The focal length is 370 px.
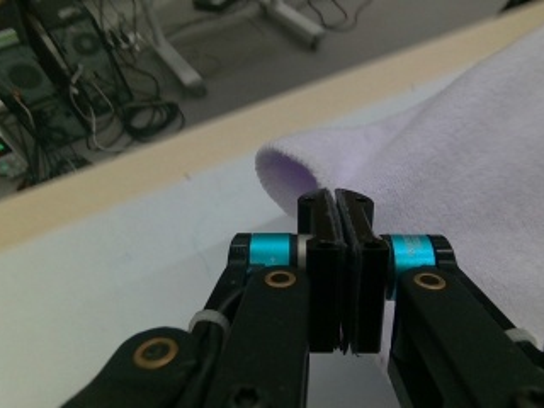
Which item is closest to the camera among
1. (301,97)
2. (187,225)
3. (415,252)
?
(415,252)

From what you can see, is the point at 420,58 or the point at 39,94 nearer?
the point at 420,58

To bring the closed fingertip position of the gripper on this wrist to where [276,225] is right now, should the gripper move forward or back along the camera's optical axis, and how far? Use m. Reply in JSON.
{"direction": "forward", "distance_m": 0.118}

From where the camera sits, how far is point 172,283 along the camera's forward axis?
0.214 meters

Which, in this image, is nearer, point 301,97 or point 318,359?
point 318,359

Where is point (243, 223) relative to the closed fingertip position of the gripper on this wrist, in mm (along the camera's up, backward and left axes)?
(-5, -122, 34)

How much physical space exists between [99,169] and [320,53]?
4.751 feet

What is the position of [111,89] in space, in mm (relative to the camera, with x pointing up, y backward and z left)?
(435, -1433, 604)

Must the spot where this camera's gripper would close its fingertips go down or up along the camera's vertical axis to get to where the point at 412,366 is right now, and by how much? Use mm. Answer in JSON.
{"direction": "down", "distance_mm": 25}

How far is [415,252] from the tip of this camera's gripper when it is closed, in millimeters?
34

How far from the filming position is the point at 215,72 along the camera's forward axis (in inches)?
61.95

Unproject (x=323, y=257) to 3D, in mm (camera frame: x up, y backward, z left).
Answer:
(-12, -81, -12)

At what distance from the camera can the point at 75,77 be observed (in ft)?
4.271

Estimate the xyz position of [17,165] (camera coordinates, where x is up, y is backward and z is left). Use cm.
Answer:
(12.7, -126.8, 83.6)

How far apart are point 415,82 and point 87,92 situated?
134.2 cm

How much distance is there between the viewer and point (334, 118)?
0.299 m

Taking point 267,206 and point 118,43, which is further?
point 118,43

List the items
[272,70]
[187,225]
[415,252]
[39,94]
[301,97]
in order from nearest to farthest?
[415,252]
[187,225]
[301,97]
[39,94]
[272,70]

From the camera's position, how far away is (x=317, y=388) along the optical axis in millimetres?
168

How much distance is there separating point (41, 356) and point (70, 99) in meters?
1.319

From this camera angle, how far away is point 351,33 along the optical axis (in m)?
1.648

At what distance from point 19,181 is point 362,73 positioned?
131.3 cm

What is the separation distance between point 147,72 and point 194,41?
291 millimetres

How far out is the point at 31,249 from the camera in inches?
9.62

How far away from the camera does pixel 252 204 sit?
244mm

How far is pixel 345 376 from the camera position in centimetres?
17.0

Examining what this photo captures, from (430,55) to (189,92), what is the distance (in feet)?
4.200
